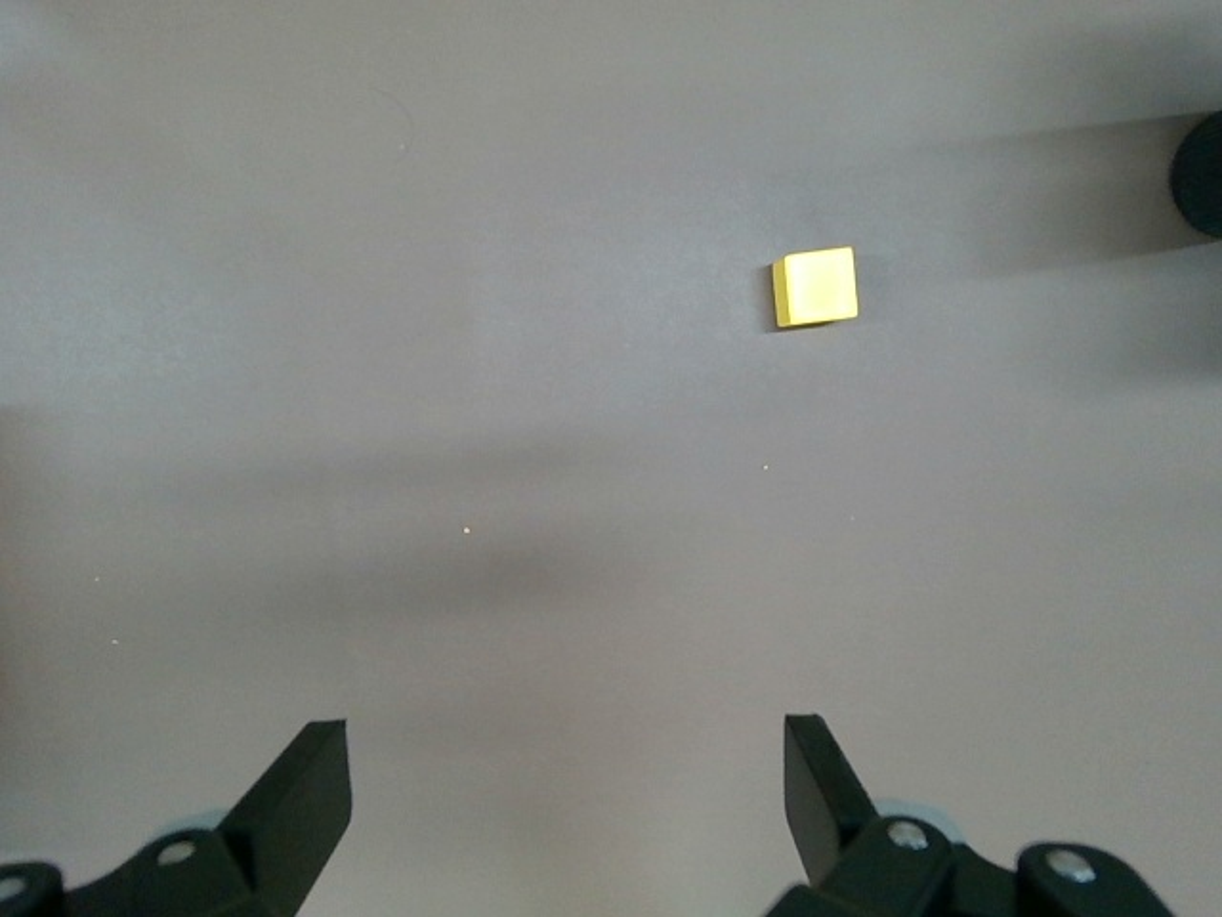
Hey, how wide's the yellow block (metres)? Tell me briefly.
Just about 0.056 m.
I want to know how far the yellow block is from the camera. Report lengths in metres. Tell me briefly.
It's roughly 0.526 m from the lens.
